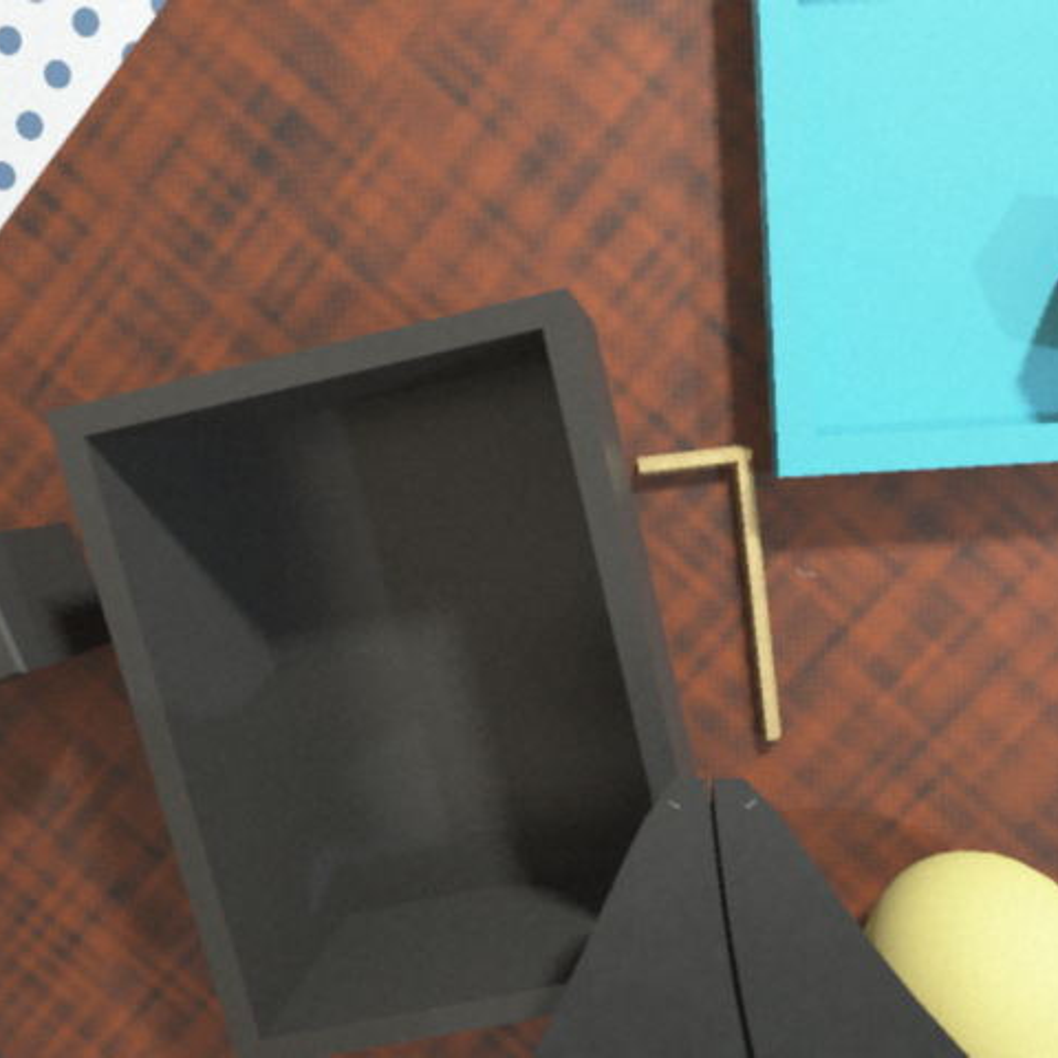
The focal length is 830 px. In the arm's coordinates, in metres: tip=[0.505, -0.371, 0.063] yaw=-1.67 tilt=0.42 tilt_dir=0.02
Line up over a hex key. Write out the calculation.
Hex key: at (750, 560)
Where the gripper would land: (700, 696)
Gap right in the picture ≈ 0.009 m
Gap up in the picture ≈ 0.028 m
Picture right, in the arm's axes = (cos(yaw), sin(yaw)) = (cos(-1.67), sin(-1.67)) = (-0.099, -0.995)
Picture up, in the arm's axes = (-sin(yaw), cos(yaw)) = (0.995, -0.099)
Move = gap right × picture right + gap up × picture up = 0.009 × (-0.099, -0.995) + 0.028 × (0.995, -0.099) = (0.027, -0.012) m
Target = tip + move = (0.505, -0.371) + (0.027, -0.012) = (0.532, -0.383) m
Length of the move = √(0.027² + (-0.012)²) = 0.030 m
Lined up already (within 0.02 m)? 0.030 ≥ 0.02, so no
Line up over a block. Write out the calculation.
Block: at (16, 607)
Where the gripper would land: (700, 696)
Gap right in the picture ≈ -0.124 m
Gap up in the picture ≈ 0.022 m
Picture right, in the arm's axes = (cos(yaw), sin(yaw)) = (cos(-1.67), sin(-1.67)) = (-0.099, -0.995)
Picture up, in the arm's axes = (-sin(yaw), cos(yaw)) = (0.995, -0.099)
Move = gap right × picture right + gap up × picture up = -0.124 × (-0.099, -0.995) + 0.022 × (0.995, -0.099) = (0.034, 0.121) m
Target = tip + move = (0.505, -0.371) + (0.034, 0.121) = (0.539, -0.250) m
Length of the move = √(0.034² + 0.121²) = 0.126 m
Lined up already (within 0.02 m)? 0.126 ≥ 0.02, so no
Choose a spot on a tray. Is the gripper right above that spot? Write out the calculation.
Tray: at (386, 664)
Where the gripper would land: (700, 696)
Gap right in the picture ≈ -0.064 m
Gap up in the picture ≈ 0.007 m
Picture right, in the arm's axes = (cos(yaw), sin(yaw)) = (cos(-1.67), sin(-1.67)) = (-0.099, -0.995)
Picture up, in the arm's axes = (-sin(yaw), cos(yaw)) = (0.995, -0.099)
Move = gap right × picture right + gap up × picture up = -0.064 × (-0.099, -0.995) + 0.007 × (0.995, -0.099) = (0.013, 0.063) m
Target = tip + move = (0.505, -0.371) + (0.013, 0.063) = (0.518, -0.308) m
Length of the move = √(0.013² + 0.063²) = 0.064 m
Lined up (within 0.02 m)? 0.064 ≥ 0.02, so no
